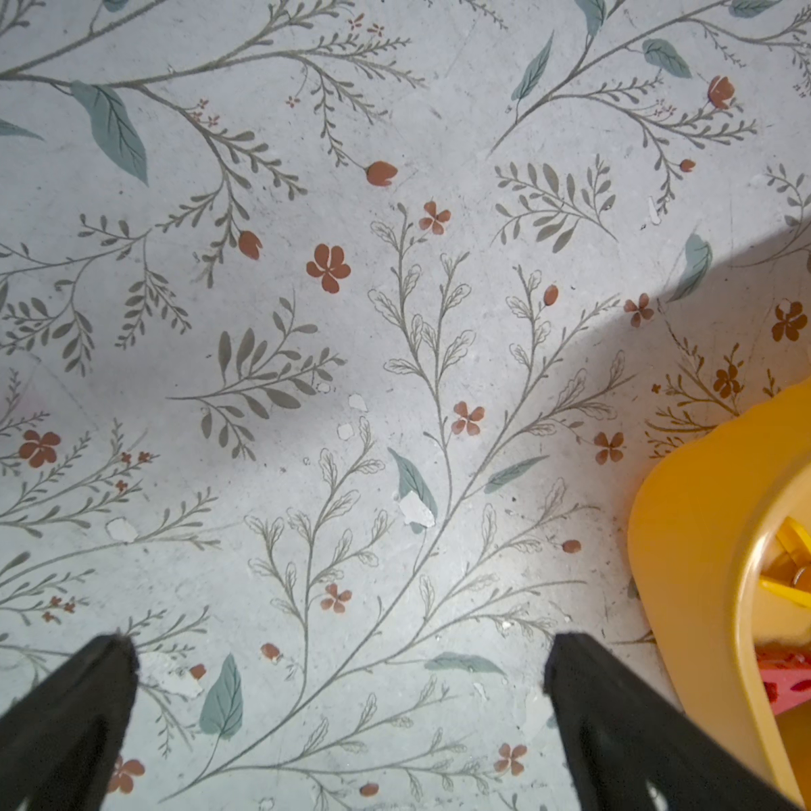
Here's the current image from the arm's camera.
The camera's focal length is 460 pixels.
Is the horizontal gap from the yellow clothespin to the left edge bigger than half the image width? yes
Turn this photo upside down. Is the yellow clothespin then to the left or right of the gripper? left
